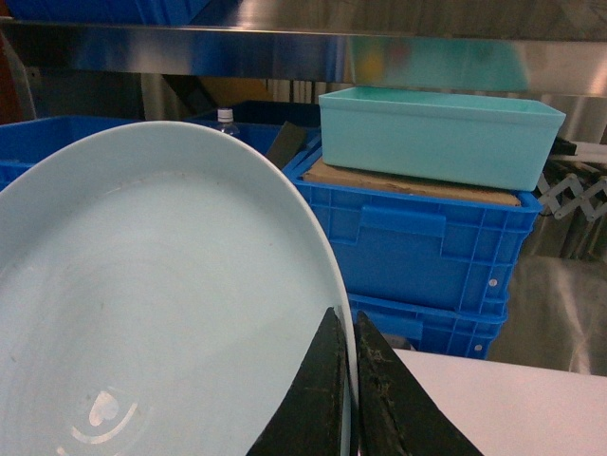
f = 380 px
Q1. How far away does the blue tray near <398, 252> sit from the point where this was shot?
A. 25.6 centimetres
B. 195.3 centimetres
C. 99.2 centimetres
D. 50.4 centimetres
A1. D

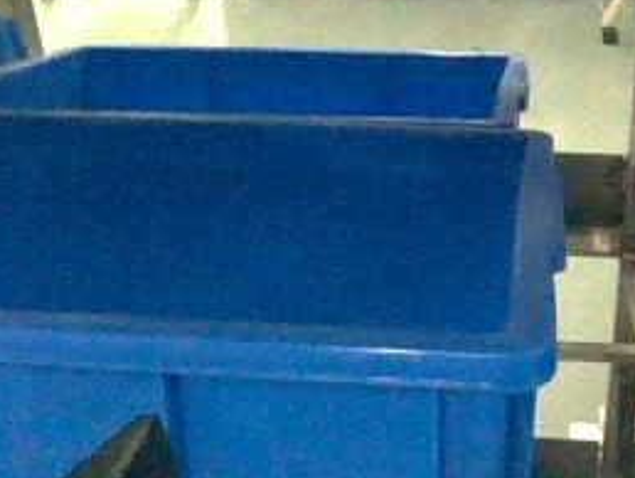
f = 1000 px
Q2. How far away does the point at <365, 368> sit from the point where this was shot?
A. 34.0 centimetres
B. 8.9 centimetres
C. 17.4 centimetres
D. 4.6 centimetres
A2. A

